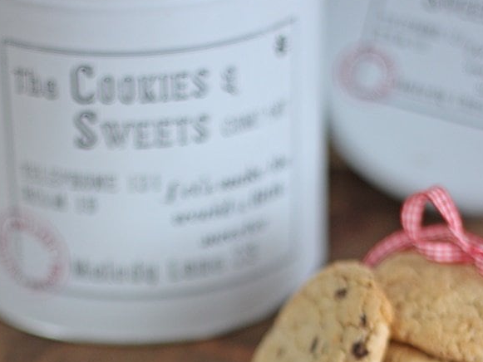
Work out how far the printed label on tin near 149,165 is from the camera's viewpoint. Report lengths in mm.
552 millimetres.
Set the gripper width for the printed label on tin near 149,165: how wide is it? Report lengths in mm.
102 millimetres.
